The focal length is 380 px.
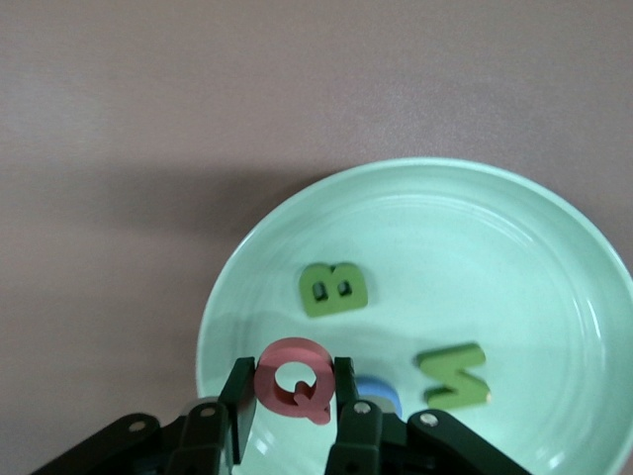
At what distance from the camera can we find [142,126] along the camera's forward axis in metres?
0.183

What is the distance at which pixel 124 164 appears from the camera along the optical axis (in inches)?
7.34

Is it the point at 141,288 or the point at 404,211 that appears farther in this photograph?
the point at 141,288

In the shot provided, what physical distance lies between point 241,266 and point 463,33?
14.2cm

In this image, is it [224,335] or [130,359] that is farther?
[130,359]

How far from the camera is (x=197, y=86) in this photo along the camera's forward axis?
0.584 feet

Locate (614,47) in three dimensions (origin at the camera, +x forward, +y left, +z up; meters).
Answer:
(0.164, -0.128, 0.082)

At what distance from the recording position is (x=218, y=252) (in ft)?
0.628

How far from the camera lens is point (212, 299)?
169mm

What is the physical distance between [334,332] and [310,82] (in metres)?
0.120

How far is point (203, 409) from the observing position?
0.383ft

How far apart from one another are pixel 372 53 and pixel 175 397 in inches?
7.91

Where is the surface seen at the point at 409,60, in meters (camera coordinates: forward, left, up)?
(0.170, -0.041, 0.080)

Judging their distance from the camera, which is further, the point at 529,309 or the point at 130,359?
the point at 130,359

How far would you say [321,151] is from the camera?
18.0 centimetres

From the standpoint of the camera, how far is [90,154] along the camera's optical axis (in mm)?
187

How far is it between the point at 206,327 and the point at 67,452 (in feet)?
0.254

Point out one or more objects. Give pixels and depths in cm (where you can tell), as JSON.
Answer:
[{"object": "green letter", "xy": [453, 377], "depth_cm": 18.4}, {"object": "blue letter", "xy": [383, 398]}]
